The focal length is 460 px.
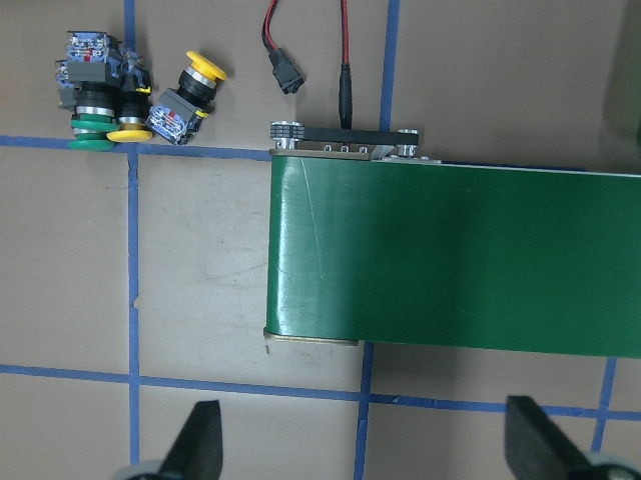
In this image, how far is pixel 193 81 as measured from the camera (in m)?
0.41

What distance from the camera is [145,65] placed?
0.44 metres

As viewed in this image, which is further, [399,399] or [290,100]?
[399,399]

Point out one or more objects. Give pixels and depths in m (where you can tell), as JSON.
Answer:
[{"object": "buttons", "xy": [106, 100], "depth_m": 0.393}, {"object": "red wires", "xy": [346, 42]}]

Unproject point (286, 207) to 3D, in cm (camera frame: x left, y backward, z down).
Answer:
(2.9, -37.7, -2.8)

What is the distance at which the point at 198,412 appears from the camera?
0.14 metres

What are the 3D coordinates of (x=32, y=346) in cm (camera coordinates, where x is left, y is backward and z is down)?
(30.5, -48.5, 11.0)

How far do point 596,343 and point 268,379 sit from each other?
30.4cm

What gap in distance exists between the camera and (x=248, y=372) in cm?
47.9

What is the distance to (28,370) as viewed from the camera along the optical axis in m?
0.49

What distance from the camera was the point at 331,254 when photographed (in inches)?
15.02

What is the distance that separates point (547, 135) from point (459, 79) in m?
0.10

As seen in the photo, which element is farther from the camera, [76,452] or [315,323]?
[76,452]

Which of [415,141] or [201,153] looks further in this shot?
[201,153]

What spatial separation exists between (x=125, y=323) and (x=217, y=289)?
10.4 centimetres

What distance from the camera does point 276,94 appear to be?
0.43 meters

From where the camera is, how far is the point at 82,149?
43.3 centimetres

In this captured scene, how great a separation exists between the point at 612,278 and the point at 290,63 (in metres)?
0.33
